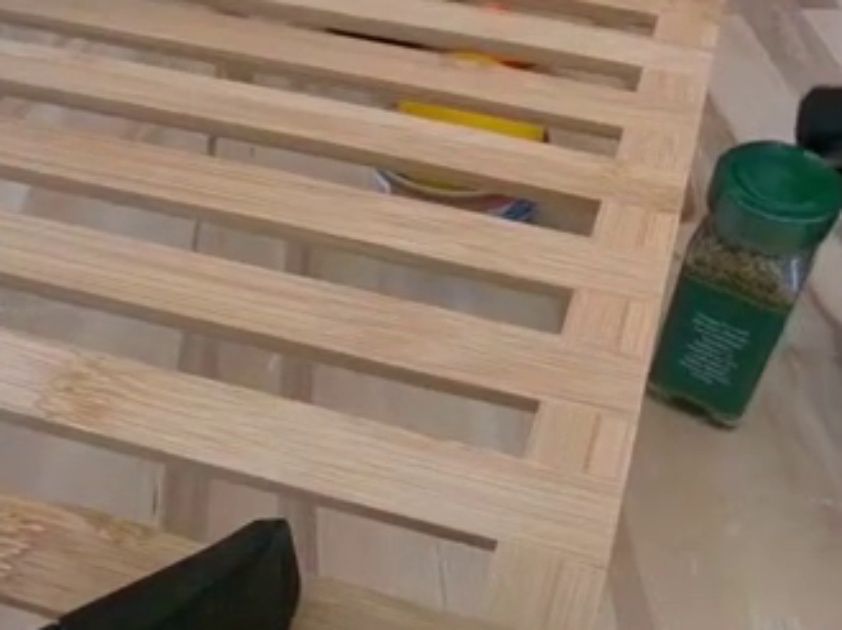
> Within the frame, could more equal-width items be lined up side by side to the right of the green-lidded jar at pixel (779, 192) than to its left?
no
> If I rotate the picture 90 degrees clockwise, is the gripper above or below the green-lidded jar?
above
